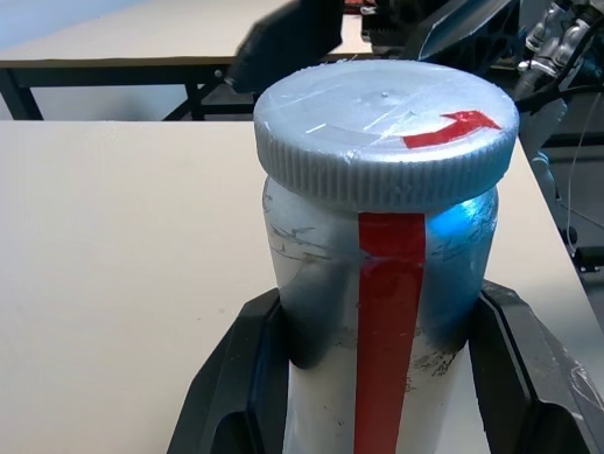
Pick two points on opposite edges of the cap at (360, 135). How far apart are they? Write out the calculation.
True size ≈ 4.8 cm
Opposite edges: (255, 135), (515, 135)
Apparent size = 515 − 255 = 260 px
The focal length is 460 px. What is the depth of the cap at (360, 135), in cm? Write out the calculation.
Distance = focal length × true size ÷ apparent size = 460 × 4.8 ÷ 260 = 8.5 cm
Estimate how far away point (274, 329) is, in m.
0.10
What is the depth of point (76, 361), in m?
0.29
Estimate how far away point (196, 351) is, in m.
0.30
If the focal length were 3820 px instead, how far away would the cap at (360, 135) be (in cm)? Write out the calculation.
Distance = focal length × true size ÷ apparent size = 3820 × 4.8 ÷ 260 = 70.5 cm
